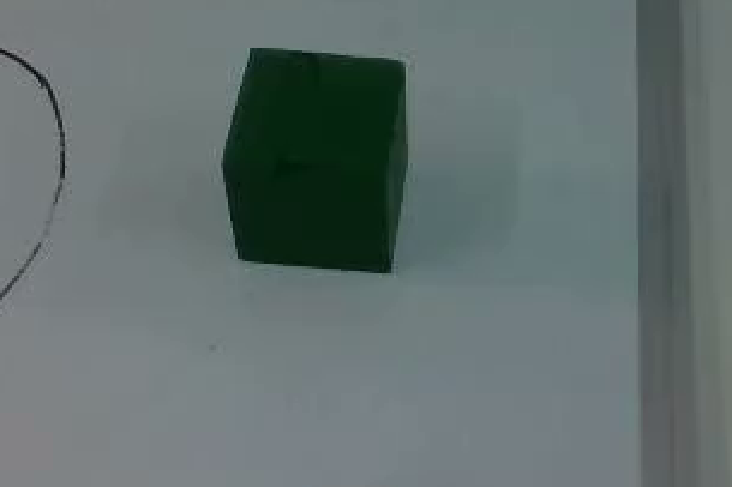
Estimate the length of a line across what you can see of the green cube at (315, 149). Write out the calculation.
Physical size ~ 6.7 cm
Edges: (306, 264), (324, 54)
Size in pixels = sqrt((324 - 306)**2 + (264 - 54)**2) = 211 px
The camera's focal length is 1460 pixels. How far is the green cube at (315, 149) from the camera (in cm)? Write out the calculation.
Distance = focal length * physical size / size in pixels = 1460 * 6.7 / 211 = 46.4 cm
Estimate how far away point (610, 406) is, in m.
0.44
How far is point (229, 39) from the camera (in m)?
0.54
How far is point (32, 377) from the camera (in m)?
0.44
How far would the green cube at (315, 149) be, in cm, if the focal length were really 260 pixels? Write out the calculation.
Distance = focal length * physical size / size in pixels = 260 * 6.7 / 211 = 8.3 cm
